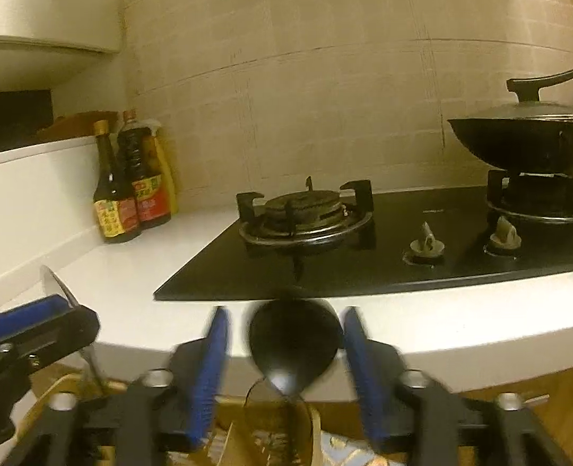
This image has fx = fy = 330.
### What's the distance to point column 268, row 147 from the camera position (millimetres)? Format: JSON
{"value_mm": 765}

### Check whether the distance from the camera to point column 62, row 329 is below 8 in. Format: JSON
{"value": true}

